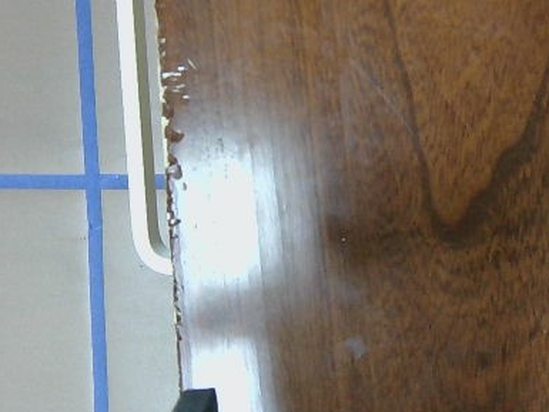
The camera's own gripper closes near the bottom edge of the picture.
Q1. Left/right offset of the white handle at (133, 76) with respect to the end effector? [mm]
A1. left 113

Q2. What's the camera's distance to the white handle at (133, 76)? [mm] Number only.
A2. 286

Q3. Per the end effector's camera, does it need to go up or down to point at the white handle at (133, 76)?
A3. up

